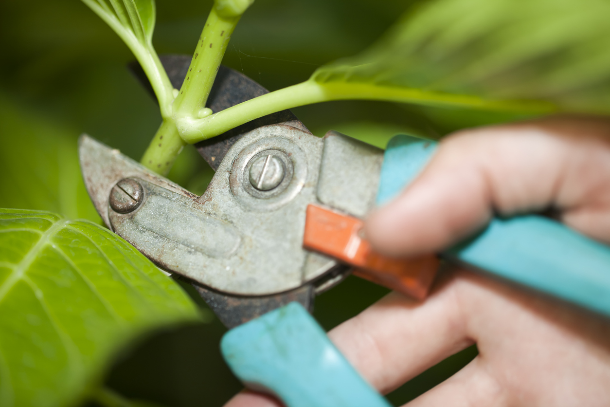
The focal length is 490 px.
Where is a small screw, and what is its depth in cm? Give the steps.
Position in the image: (266, 173)
Opposite edges: (256, 188), (278, 157)
Size in pixels = sqrt((278 - 256)^2 + (188 - 157)^2) = 38 px
Actual size: about 1.1 cm
Depth = focal length * actual size / size in pixels = 490 * 1.1 / 38 = 14.2 cm
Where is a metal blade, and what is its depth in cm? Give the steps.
Position in the image: (220, 101)
Opposite edges: (133, 62), (310, 132)
Size in pixels = sqrt((310 - 133)^2 + (132 - 62)^2) = 190 px
Actual size: about 5.8 cm
Depth = focal length * actual size / size in pixels = 490 * 5.8 / 190 = 15.0 cm
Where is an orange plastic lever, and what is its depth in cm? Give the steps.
Position in the image: (362, 254)
Opposite edges: (305, 221), (429, 286)
Size in pixels = sqrt((429 - 305)^2 + (286 - 221)^2) = 140 px
Actual size: about 3.6 cm
Depth = focal length * actual size / size in pixels = 490 * 3.6 / 140 = 12.6 cm
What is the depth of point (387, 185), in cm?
12.6
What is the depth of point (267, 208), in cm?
13.7
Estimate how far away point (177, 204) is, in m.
0.14
